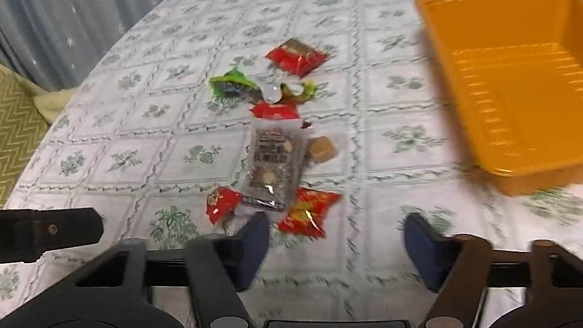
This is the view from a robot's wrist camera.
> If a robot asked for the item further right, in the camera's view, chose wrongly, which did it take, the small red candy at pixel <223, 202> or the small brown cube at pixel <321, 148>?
The small red candy
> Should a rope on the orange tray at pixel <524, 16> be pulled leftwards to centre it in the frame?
Yes
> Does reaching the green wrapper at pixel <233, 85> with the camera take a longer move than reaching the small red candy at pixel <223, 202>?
Yes
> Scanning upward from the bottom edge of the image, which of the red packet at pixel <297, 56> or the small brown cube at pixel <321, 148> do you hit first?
The small brown cube
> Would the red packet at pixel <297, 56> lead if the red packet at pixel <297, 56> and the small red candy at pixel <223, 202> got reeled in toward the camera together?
No
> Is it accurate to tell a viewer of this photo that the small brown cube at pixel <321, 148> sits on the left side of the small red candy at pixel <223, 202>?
No
